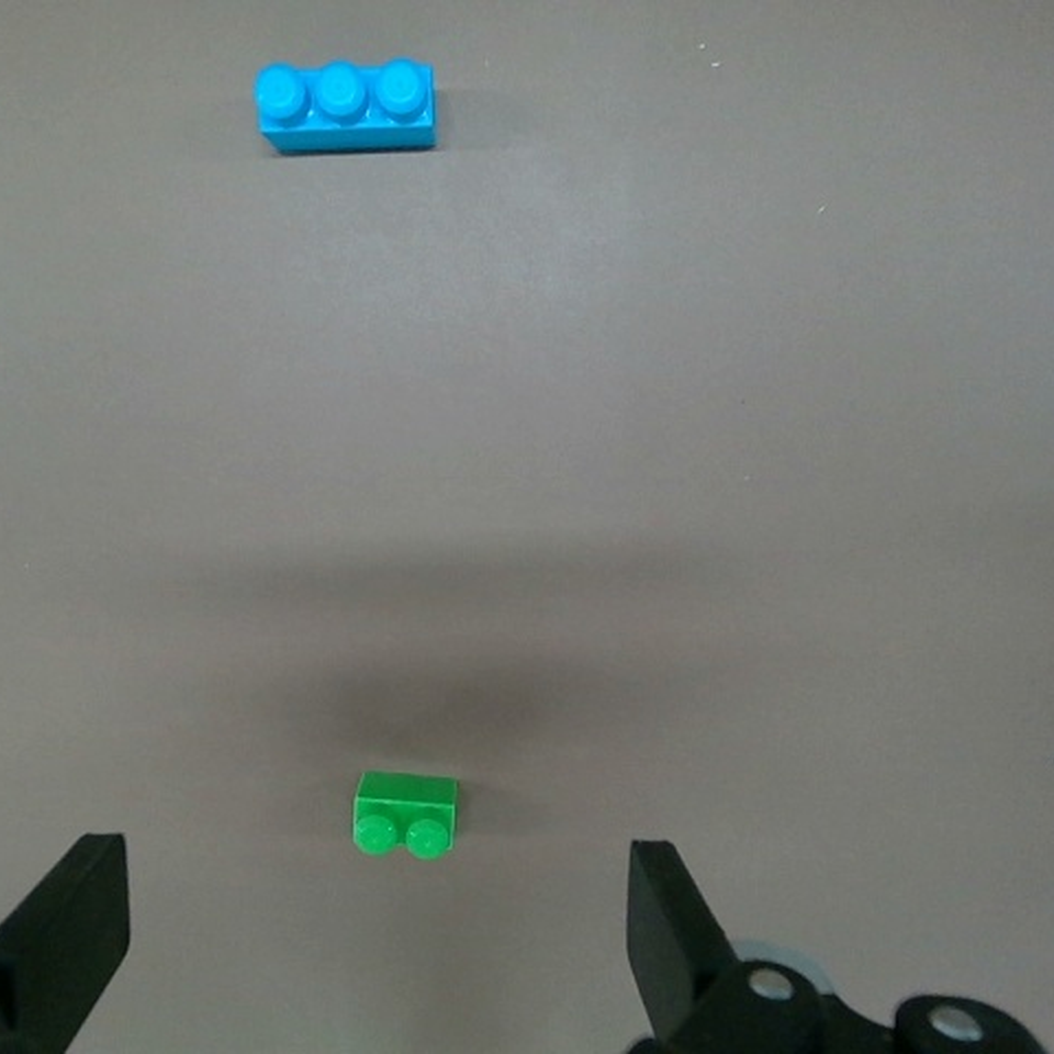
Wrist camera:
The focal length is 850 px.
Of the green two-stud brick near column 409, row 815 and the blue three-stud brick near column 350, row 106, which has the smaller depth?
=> the blue three-stud brick
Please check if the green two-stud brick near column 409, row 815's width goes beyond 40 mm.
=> yes
